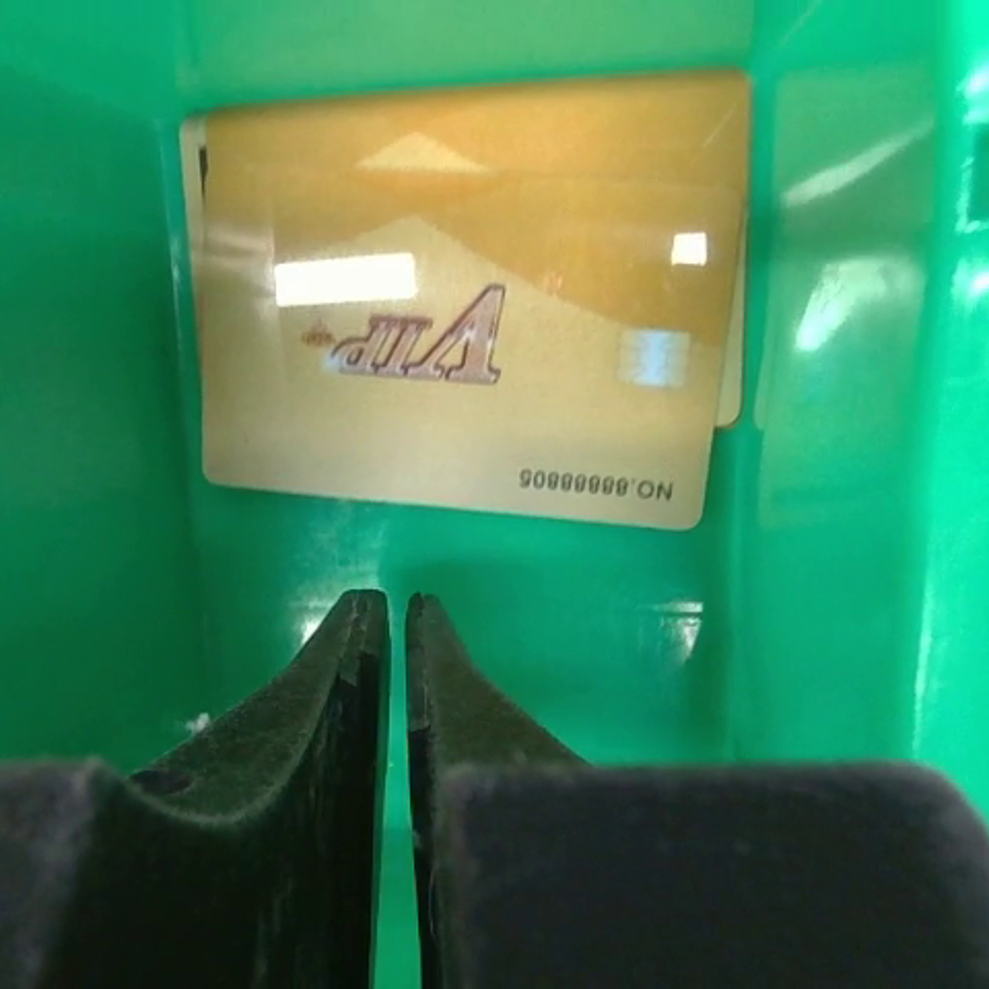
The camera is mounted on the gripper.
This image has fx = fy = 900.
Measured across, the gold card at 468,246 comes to 9.0 centimeters.
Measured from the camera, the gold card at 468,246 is 14.2 centimeters away.
